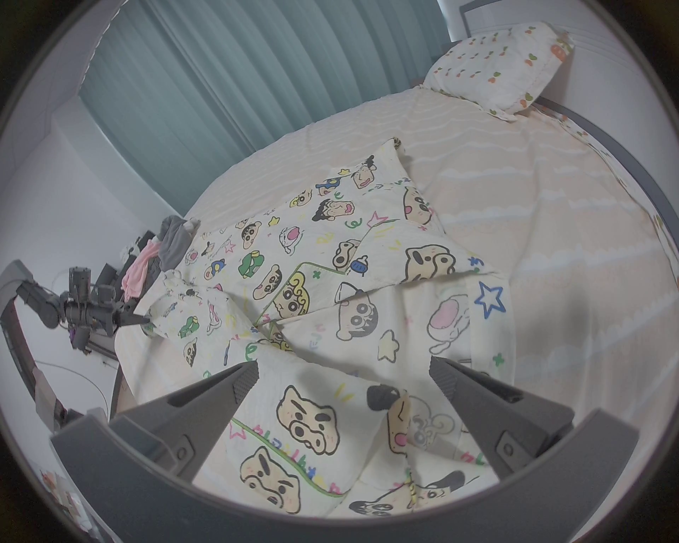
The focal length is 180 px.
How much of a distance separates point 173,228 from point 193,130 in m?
1.378

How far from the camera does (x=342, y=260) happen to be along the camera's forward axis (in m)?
0.180

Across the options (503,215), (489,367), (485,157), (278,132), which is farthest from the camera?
(278,132)

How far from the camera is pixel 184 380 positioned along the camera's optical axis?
194 mm

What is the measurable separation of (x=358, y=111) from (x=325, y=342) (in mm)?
952

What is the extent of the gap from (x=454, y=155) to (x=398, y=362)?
29.2cm

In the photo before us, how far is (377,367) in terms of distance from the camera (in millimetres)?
117

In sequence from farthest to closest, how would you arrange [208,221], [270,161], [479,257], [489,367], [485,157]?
1. [270,161]
2. [208,221]
3. [485,157]
4. [479,257]
5. [489,367]

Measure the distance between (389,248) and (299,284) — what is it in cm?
8.9

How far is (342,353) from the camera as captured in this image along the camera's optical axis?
143 mm

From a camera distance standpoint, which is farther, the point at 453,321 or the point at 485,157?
the point at 485,157

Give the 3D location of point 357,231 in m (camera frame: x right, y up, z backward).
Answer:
(0.022, 0.047, -0.209)

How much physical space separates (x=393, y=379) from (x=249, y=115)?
5.810 ft

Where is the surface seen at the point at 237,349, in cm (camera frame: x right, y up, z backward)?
(-8.9, -6.8, -14.2)

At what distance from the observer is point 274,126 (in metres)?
1.158

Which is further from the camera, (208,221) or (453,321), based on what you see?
(208,221)

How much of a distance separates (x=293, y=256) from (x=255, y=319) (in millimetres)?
88

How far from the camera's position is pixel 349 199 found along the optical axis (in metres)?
0.234

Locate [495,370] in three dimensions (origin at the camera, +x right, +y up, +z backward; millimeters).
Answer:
(103, -65, -88)

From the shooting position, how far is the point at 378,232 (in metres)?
0.169

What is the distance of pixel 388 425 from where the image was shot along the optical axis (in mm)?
77

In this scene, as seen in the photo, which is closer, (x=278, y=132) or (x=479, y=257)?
(x=479, y=257)

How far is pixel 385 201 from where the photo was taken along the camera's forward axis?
18.4cm
